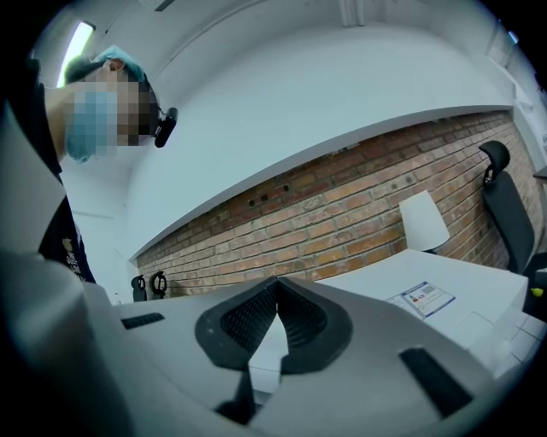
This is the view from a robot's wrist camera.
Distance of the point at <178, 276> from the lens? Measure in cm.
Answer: roughly 85.2cm
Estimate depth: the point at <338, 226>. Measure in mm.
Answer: roughly 500mm
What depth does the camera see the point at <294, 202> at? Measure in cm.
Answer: roughly 57.9cm
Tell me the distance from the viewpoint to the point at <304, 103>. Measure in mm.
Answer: roughly 466mm
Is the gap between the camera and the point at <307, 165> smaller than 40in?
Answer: yes
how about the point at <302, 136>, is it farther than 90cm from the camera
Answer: no
